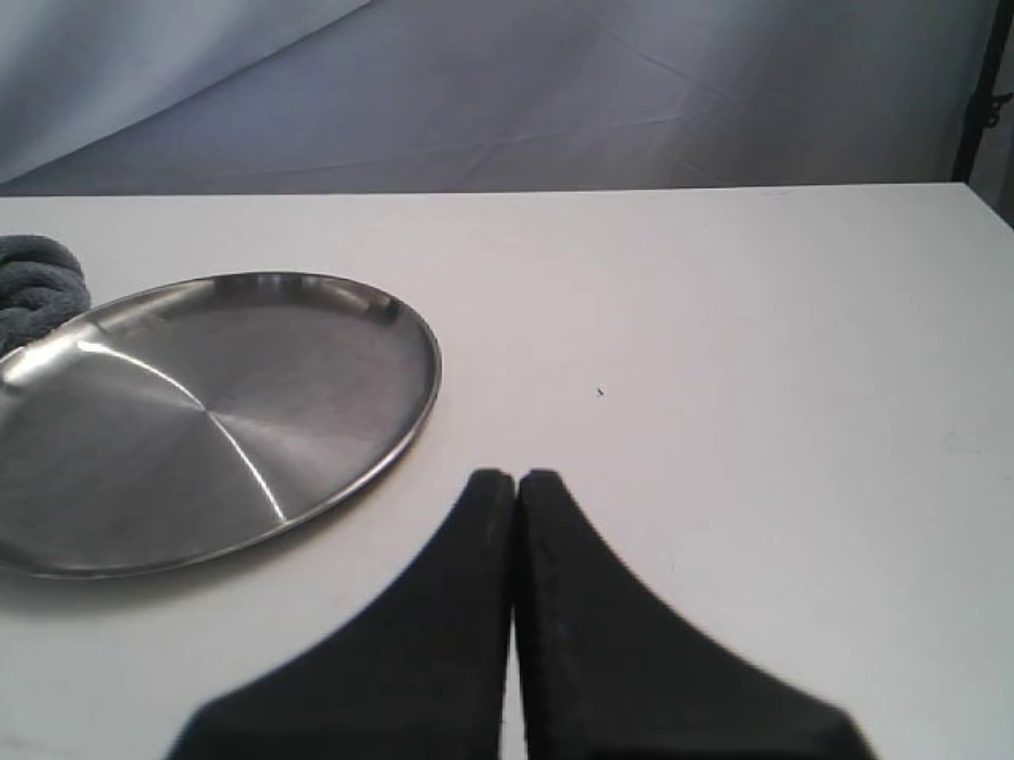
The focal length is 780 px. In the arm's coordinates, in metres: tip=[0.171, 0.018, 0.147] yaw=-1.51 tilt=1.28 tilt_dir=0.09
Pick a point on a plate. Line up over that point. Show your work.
Plate: pixel (205, 414)
Going straight down, the gripper lands: below the image
Gap right in the image ≈ -0.167 m
Gap up in the image ≈ 0.232 m
Image right, in the arm's axes = (cos(yaw), sin(yaw)) = (cos(-1.51), sin(-1.51)) = (0.061, -0.998)
Image up, in the arm's axes = (-sin(yaw), cos(yaw)) = (0.998, 0.061)
Move = gap right · image right + gap up · image up = -0.167 · (0.061, -0.998) + 0.232 · (0.998, 0.061) = (0.221, 0.181) m
Target = tip + move = (0.171, 0.018) + (0.221, 0.181) = (0.392, 0.199) m
Length of the move = √(0.221² + 0.181²) = 0.286 m
Lined up before the move (within 0.02 m)? 0.286 ≥ 0.02, so no
